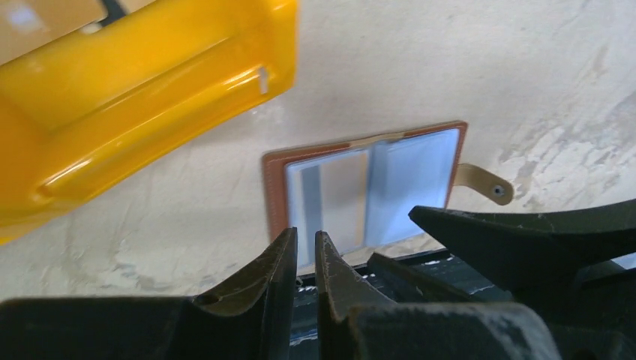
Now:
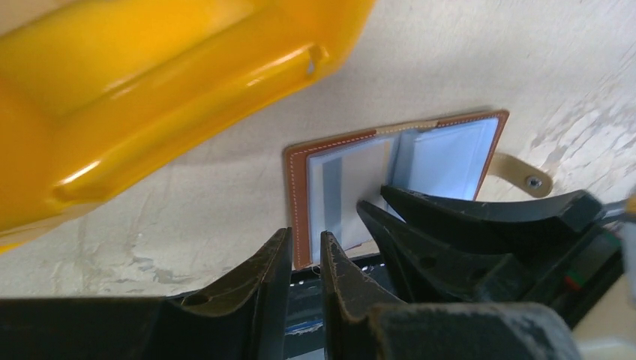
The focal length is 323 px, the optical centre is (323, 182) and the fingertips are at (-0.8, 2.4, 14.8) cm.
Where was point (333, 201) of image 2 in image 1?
[313, 209]
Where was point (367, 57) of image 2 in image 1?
[326, 79]
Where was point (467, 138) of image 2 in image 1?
[432, 148]
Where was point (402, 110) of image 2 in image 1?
[369, 125]
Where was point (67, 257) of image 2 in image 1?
[55, 261]
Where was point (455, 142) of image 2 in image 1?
[422, 152]
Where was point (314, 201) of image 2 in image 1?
[294, 208]
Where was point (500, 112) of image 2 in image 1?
[460, 123]
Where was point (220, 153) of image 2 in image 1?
[197, 164]
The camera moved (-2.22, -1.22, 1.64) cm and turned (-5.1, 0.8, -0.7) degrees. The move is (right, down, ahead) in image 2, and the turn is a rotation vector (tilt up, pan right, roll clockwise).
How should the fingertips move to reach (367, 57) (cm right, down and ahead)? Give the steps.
Same point in image 1: (326, 79)
Lens distortion: small
With the camera's turn undone = (326, 79) rotated by (5.1, -0.8, 0.7) degrees = (323, 46)
Parallax in x = 323 - 367 = -44 px
Pixels from centre = 323 - 323 = 0 px
Depth = (focal length * move right - pixels from centre * move ahead) / parallax = (323 * (-2.22) - 0 * 1.64) / (-44) = (-717.06 - 0) / (-44) = -717.06 / (-44) = 16.3 cm
Right of the camera = (x - centre x) * depth / focal length = (367 - 323) * 16.3 / 323 = 2.2 cm
Down from the camera = (y - centre y) * depth / focal length = (57 - 182) * 16.3 / 323 = -6.3 cm
Offset = (right, down, depth) - fingertips = (2.2, -6.3, 16.3) - (-0.8, 2.4, 14.8) = (3.0, -8.7, 1.5) cm
Is that point where the fingertips would close? no
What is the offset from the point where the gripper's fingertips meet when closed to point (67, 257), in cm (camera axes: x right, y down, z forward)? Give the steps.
Same point in image 1: (55, 261)
Lens distortion: small
With the camera's turn undone = (55, 261) rotated by (5.1, -0.8, 0.7) degrees = (51, 229)
Parallax in y = 229 - 257 = -28 px
Pixels from centre = 229 - 182 = 47 px
Depth = (focal length * move down - pixels from centre * move ahead) / parallax = (323 * (-1.22) - 47 * 1.64) / (-28) = (-394.06 - 77.08) / (-28) = -471.14 / (-28) = 16.8 cm
Right of the camera: about -13.5 cm
Down from the camera: about 3.9 cm
Offset = (right, down, depth) - fingertips = (-13.5, 3.9, 16.8) - (-0.8, 2.4, 14.8) = (-12.7, 1.5, 2.0) cm
Is that point where the fingertips would close? no
